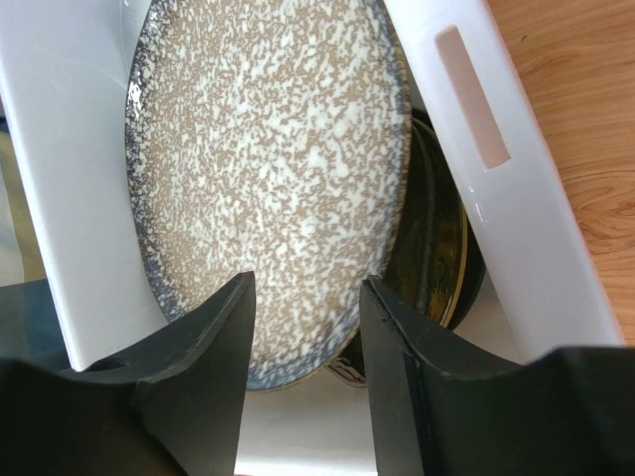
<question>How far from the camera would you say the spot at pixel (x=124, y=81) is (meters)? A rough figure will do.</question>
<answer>0.39 meters</answer>
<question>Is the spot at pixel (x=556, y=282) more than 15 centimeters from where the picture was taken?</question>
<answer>no</answer>
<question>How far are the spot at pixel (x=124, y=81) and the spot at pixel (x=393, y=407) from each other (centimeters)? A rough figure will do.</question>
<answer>40 centimeters</answer>
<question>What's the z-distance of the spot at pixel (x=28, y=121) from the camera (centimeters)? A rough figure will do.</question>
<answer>31 centimeters</answer>
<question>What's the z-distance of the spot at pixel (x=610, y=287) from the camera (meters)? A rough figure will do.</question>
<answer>0.22 meters</answer>
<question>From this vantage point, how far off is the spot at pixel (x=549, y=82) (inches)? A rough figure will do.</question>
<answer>9 inches</answer>
